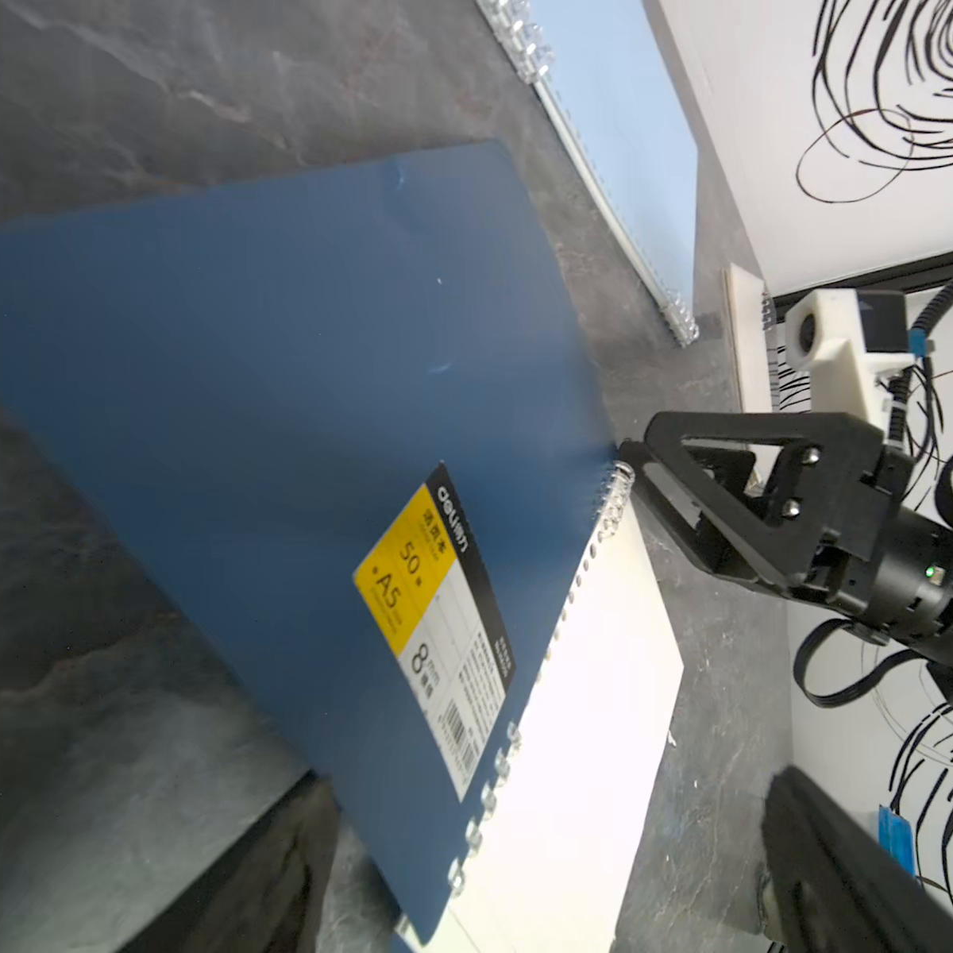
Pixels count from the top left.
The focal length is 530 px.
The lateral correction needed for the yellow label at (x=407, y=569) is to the left.
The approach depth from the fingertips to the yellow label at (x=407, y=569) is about 6 cm.
